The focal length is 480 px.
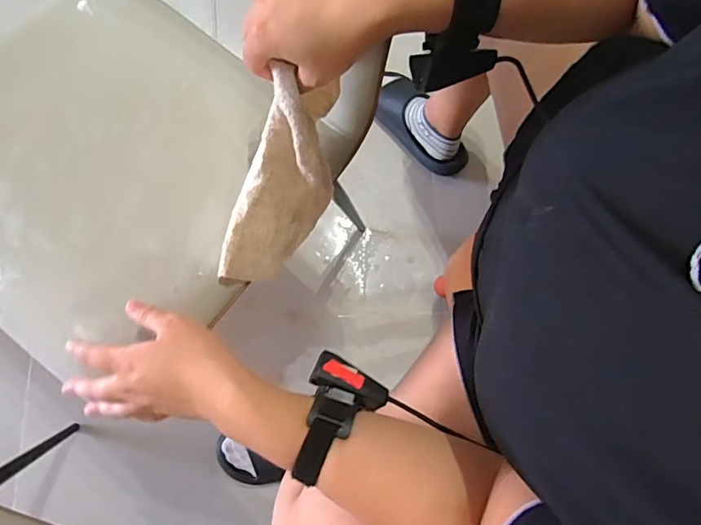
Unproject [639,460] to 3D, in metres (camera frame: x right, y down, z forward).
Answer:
(0.123, 0.084, 0.203)

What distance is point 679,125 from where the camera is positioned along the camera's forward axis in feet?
0.754

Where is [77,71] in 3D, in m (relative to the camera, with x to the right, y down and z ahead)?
(-0.311, -0.218, 0.545)

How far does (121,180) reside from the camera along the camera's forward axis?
519 millimetres

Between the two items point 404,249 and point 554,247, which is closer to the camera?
point 554,247

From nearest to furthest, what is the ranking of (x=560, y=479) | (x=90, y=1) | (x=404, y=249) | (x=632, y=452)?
(x=632, y=452)
(x=560, y=479)
(x=90, y=1)
(x=404, y=249)

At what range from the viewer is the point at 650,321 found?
0.220 m

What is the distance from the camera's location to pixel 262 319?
919mm

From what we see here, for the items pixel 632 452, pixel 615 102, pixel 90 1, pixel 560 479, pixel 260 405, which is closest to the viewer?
pixel 632 452

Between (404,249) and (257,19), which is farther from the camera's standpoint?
(404,249)

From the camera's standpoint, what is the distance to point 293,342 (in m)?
0.925

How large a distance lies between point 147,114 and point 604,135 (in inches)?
18.54

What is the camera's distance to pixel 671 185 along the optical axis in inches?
9.14

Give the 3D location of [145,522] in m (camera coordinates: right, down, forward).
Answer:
(-0.359, 0.456, 0.836)

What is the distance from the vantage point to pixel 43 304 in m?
0.489

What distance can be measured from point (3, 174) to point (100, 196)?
11.4 cm

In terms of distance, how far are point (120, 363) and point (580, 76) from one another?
576 mm

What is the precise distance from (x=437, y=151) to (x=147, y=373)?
0.773 metres

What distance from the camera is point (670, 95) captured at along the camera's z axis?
9.13 inches

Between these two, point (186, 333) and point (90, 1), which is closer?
point (186, 333)

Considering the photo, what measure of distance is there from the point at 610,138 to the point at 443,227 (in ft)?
2.492

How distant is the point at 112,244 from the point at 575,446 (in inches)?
18.36

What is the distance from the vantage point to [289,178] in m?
0.496
